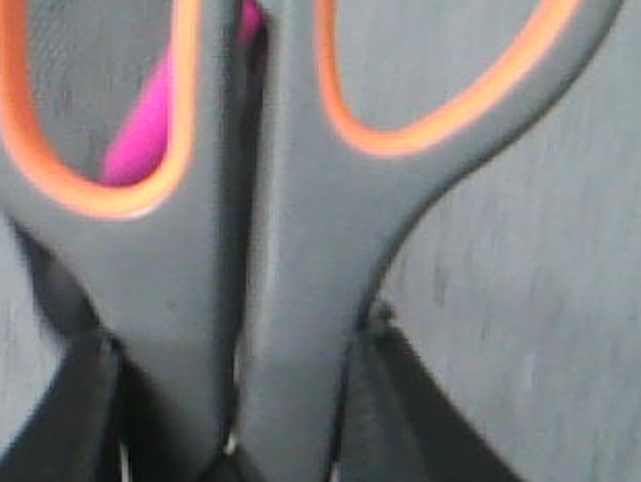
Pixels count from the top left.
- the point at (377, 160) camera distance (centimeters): 12.2
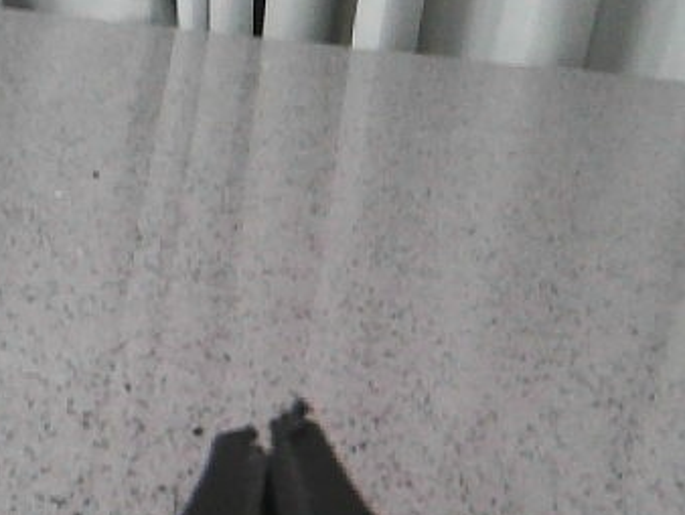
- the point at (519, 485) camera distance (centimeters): 26.3
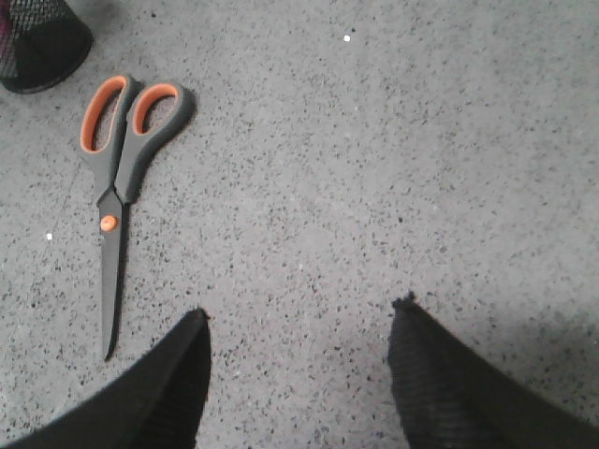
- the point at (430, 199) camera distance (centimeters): 25.0
